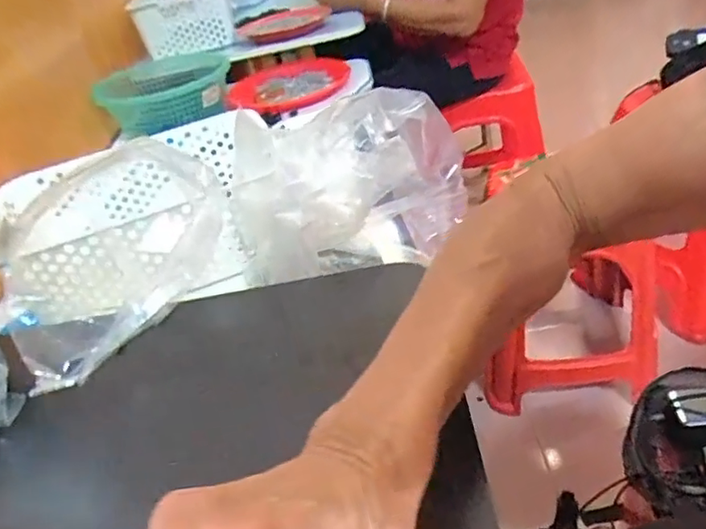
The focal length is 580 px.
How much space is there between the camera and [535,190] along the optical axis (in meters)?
0.339

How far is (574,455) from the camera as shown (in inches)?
46.77

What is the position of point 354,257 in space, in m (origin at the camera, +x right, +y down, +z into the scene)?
(0.002, -0.007, 0.565)

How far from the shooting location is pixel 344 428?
0.738 ft

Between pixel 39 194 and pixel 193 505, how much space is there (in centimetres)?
64.8

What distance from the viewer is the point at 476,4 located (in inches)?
45.54

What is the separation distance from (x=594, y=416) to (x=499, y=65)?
2.646 feet

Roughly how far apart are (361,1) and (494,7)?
0.456 meters

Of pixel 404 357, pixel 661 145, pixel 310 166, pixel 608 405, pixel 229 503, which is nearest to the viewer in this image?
pixel 229 503

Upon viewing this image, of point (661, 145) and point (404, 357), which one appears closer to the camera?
point (404, 357)

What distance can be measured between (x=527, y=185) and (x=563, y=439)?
99.9 centimetres

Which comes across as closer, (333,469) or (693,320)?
(333,469)

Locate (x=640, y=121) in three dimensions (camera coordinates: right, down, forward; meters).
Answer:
(0.152, -0.076, 0.303)

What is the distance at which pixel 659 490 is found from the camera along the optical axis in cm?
65.9

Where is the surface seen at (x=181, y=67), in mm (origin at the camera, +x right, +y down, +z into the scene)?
(-348, -400, 1176)

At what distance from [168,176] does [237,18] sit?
82.7 cm

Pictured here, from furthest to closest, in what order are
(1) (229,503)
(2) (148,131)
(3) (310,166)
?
(2) (148,131) > (3) (310,166) > (1) (229,503)

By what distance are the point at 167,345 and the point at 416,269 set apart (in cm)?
19.0

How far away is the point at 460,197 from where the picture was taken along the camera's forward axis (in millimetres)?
527

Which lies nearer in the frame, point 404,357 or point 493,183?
point 404,357

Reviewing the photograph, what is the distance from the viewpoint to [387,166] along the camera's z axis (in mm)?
473

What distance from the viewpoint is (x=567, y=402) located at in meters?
1.187

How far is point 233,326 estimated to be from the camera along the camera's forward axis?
42.5cm
